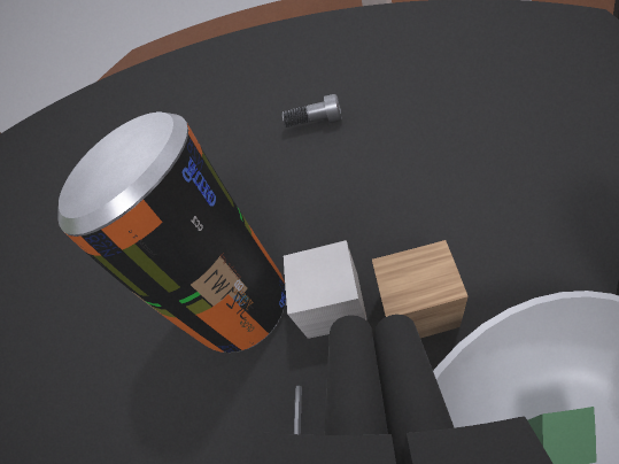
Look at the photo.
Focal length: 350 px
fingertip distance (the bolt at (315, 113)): 23 centimetres
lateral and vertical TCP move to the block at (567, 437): right: 8 centimetres and down: 5 centimetres
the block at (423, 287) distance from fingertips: 5 centimetres
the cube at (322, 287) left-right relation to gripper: left
